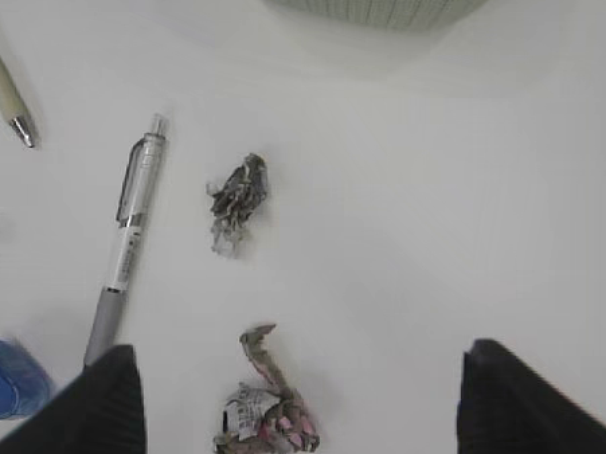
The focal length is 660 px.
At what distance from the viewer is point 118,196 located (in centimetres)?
35.3

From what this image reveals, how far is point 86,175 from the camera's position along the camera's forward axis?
0.355 m

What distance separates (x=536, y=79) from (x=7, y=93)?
282 millimetres

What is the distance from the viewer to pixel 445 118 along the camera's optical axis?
1.159 ft

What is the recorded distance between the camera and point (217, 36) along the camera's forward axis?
1.187 ft

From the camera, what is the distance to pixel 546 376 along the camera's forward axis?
33.7 cm

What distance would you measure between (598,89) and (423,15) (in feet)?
0.365

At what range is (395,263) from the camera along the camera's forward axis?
0.345 meters

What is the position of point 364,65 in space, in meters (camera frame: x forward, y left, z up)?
(0.358, -0.034, 0.088)

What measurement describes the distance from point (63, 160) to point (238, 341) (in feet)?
0.445

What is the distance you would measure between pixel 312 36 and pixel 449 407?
20.9 cm

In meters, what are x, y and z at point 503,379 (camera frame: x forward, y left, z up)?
(0.101, -0.030, -0.023)

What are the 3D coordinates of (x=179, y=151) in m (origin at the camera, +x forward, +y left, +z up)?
(0.355, 0.067, 0.041)

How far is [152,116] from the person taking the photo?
0.358m

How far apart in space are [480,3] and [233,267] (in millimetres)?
178

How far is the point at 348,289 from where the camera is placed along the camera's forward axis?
34.4cm

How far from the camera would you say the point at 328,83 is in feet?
1.172

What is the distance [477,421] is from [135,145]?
28.2 cm
